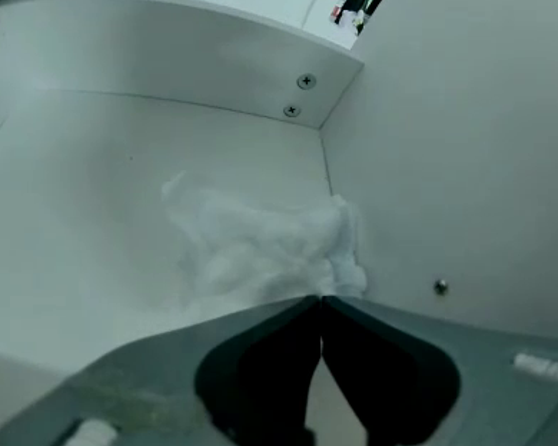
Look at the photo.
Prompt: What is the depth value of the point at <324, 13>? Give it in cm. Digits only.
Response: 67.9

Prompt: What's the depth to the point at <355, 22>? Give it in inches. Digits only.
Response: 29.0

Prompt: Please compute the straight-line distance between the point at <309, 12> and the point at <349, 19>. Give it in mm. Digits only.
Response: 220

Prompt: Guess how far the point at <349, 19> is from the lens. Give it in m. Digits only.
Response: 0.723

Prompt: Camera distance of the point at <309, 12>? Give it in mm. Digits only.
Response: 679

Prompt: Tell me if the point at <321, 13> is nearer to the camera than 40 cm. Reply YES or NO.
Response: NO

